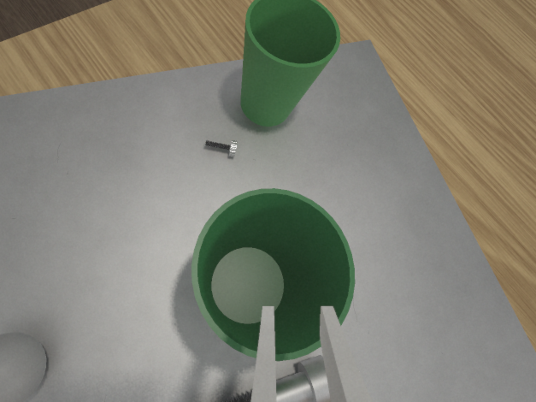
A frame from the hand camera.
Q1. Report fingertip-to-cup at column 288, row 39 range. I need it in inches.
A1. ~9.5 inches.

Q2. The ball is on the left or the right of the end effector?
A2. Left.

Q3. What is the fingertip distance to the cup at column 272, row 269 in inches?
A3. ~6.1 inches.

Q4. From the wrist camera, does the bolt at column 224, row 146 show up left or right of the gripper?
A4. Left.

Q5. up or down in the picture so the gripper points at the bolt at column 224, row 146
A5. Up.

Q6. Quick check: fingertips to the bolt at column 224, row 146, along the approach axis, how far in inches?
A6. ~7.6 inches.

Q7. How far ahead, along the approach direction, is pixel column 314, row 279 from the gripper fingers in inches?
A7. ~3.8 inches.

